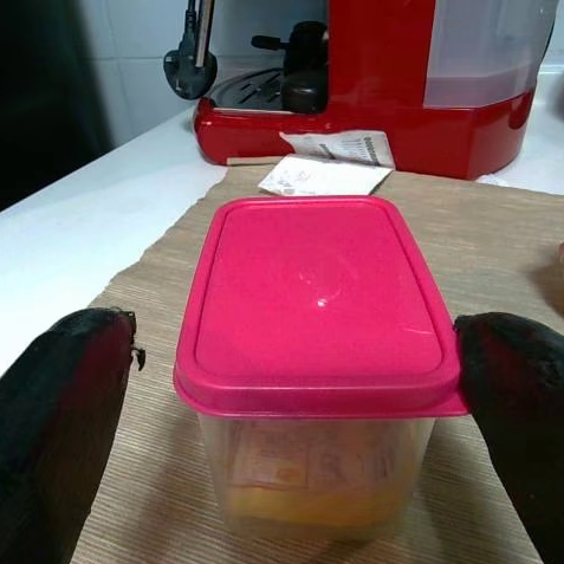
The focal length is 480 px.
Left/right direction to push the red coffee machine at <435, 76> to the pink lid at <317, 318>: left.
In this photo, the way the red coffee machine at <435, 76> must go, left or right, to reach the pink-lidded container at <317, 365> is left.
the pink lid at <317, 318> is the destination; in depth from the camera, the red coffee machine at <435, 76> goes closer
